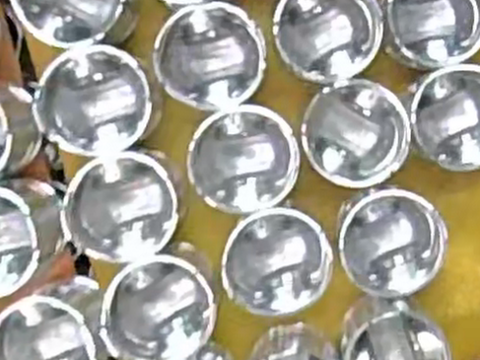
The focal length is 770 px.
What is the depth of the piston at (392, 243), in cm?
69.4
